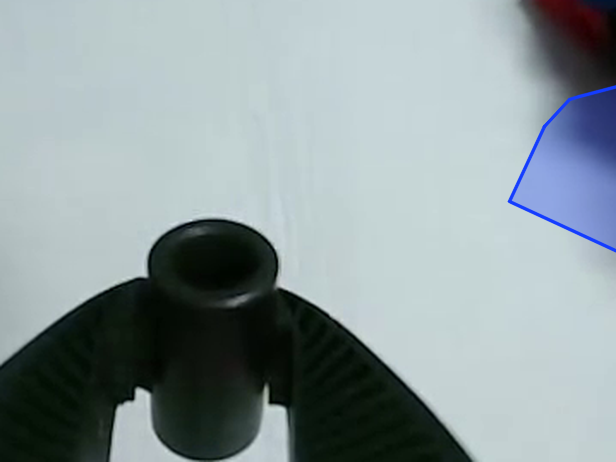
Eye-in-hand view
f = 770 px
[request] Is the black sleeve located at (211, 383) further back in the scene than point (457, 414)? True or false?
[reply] False.
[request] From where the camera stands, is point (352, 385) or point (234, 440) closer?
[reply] Point (352, 385).
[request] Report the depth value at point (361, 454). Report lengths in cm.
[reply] 9 cm.
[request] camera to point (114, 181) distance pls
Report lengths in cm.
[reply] 30 cm.
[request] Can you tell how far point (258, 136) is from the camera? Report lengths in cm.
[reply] 31 cm.
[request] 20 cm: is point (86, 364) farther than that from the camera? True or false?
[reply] False.
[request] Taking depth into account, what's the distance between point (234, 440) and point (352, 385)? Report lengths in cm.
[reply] 3 cm.
